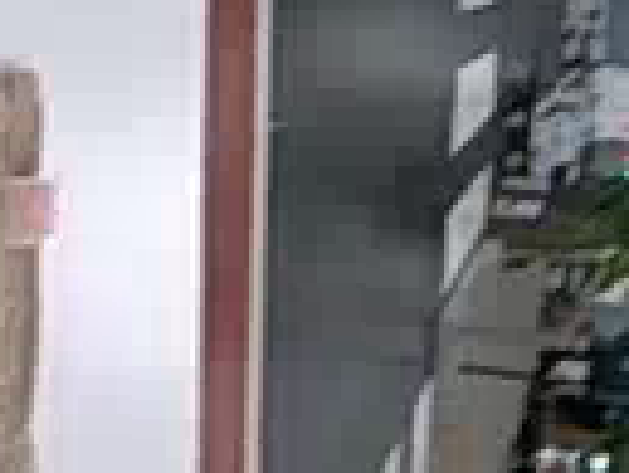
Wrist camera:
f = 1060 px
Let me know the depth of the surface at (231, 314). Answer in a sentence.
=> In camera coordinates, the surface at (231, 314) has a depth of 3.088 meters.
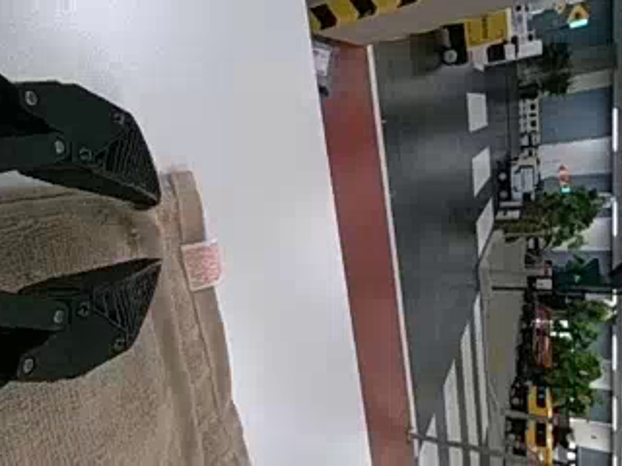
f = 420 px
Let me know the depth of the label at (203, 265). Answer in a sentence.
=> In camera coordinates, the label at (203, 265) has a depth of 0.243 meters.
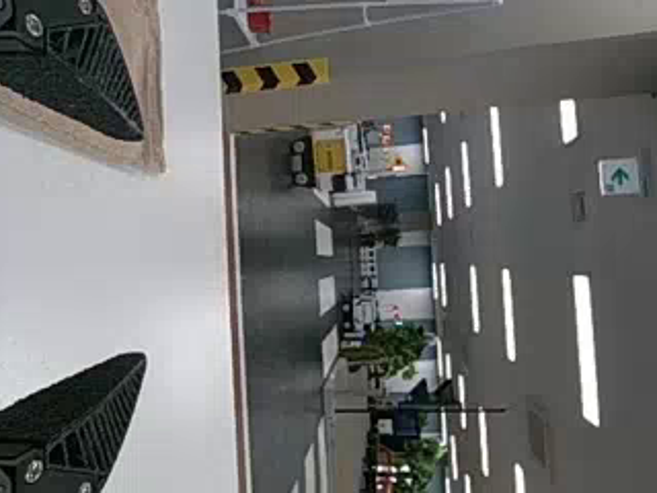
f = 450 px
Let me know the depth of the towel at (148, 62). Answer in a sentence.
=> In camera coordinates, the towel at (148, 62) has a depth of 0.432 meters.
